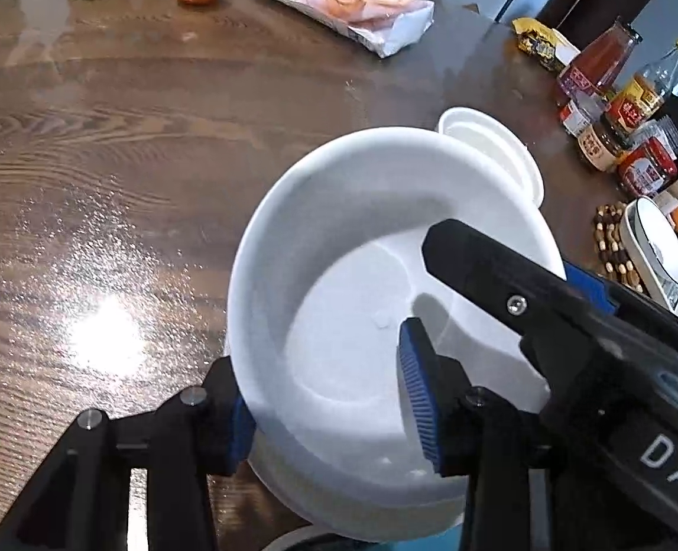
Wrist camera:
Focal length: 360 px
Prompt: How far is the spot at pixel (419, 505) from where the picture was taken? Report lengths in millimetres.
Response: 96 millimetres, roughly.

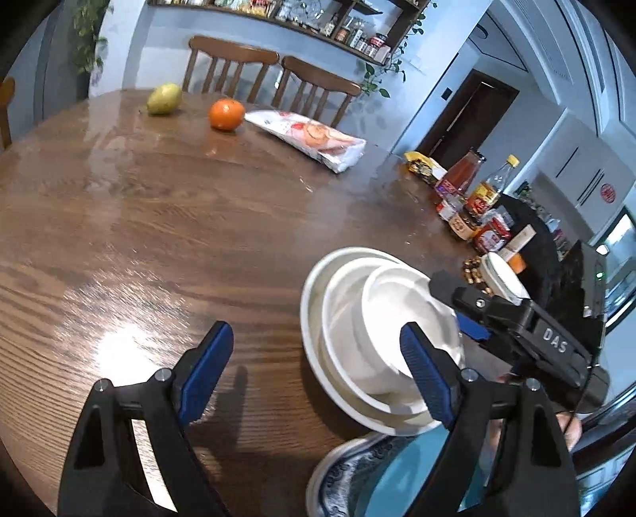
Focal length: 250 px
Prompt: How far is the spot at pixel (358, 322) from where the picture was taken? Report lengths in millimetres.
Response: 127 millimetres, roughly.

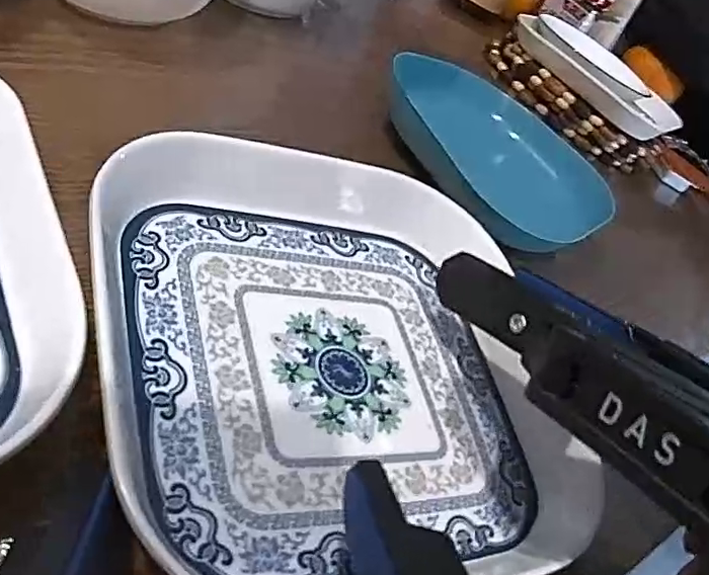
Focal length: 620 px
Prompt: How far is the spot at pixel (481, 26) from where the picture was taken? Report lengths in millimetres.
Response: 549 millimetres, roughly.

